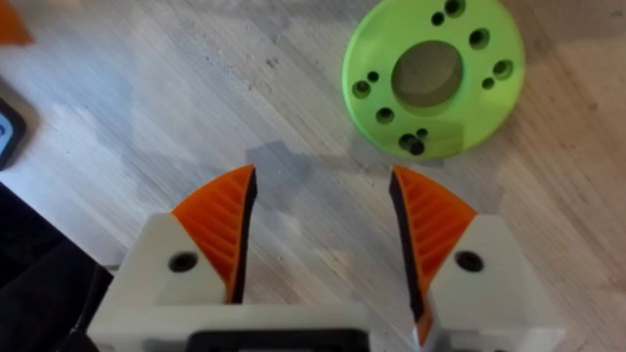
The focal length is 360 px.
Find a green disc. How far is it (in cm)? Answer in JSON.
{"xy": [421, 132], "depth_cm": 20.3}
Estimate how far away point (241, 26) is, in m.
0.212
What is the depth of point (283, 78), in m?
0.219
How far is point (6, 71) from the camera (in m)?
0.253
